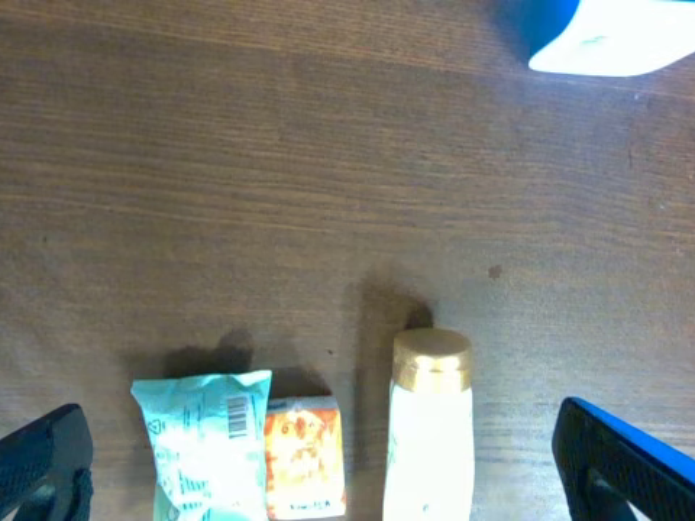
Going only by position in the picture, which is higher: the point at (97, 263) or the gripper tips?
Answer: the point at (97, 263)
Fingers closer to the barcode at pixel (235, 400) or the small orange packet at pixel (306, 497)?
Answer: the barcode
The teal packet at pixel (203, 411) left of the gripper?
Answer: yes
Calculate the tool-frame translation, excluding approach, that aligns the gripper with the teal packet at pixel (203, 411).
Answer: 7.1 centimetres left / 12.5 centimetres down
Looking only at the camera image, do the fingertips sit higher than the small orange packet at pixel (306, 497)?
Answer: yes
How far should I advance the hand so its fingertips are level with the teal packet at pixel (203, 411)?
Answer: 13.4 centimetres
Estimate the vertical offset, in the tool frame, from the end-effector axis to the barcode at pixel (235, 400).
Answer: 12.3 centimetres down
